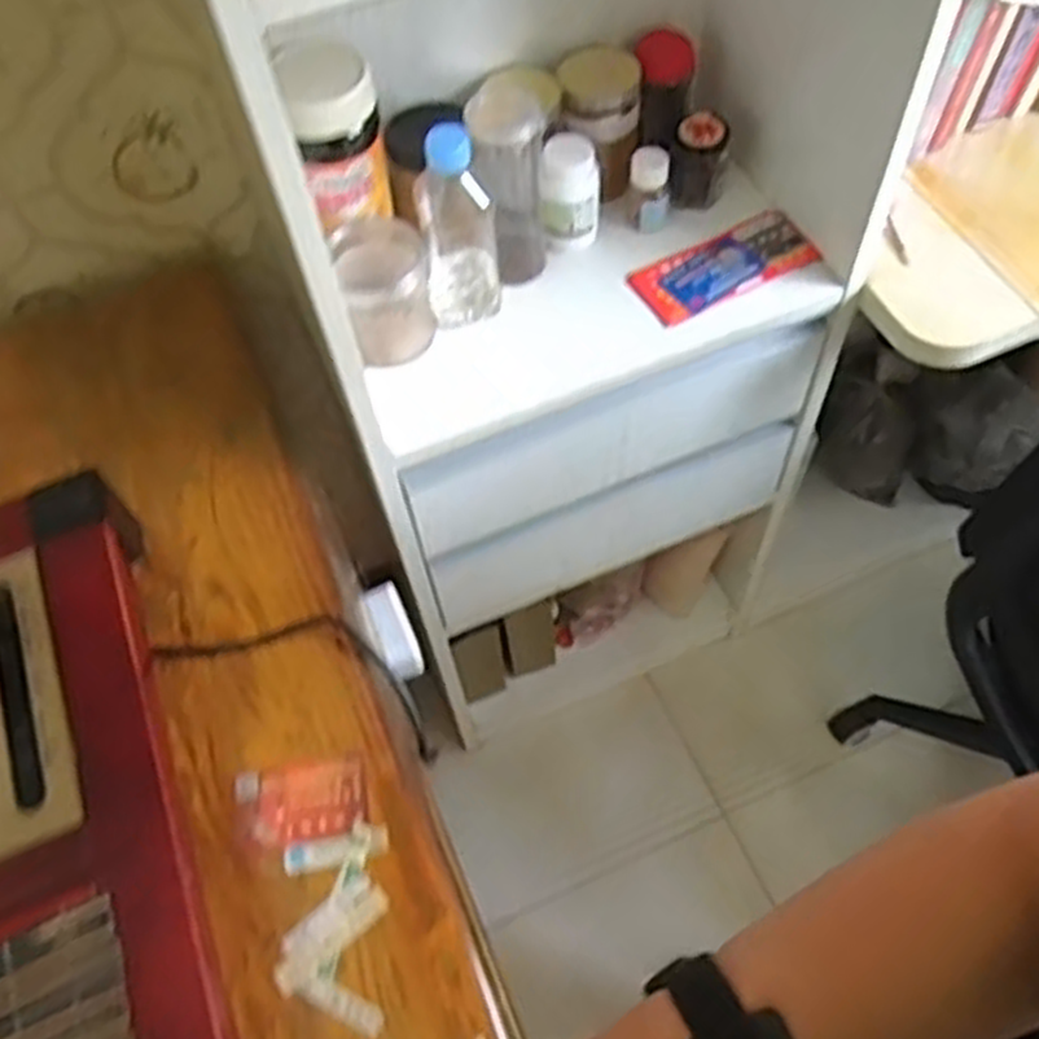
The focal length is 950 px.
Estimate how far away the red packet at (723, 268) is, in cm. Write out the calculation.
Edge pixels: (642, 302), (801, 230)
True size ≈ 15.6 cm
Size in pixels = √((801 - 642)² + (302 - 230)²) = 175 px
Depth = focal length · true size / size in pixels = 950 · 15.6 / 175 = 84.7 cm
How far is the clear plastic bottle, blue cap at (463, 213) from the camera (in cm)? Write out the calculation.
Edge pixels: (443, 123), (470, 324)
True size ≈ 16.6 cm
Size in pixels = √((470 - 443)² + (324 - 123)²) = 203 px
Depth = focal length · true size / size in pixels = 950 · 16.6 / 203 = 77.7 cm
